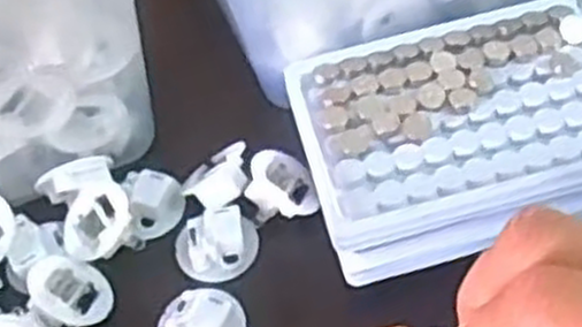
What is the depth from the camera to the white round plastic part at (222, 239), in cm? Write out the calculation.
Edges: (174, 244), (259, 244)
Physical size parallel to the image plane: about 3.4 cm
Apparent size = 259 - 174 = 85 px
Focal length: about 900 px
Depth = focal length * physical size / apparent size = 900 * 3.4 / 85 = 36.0 cm
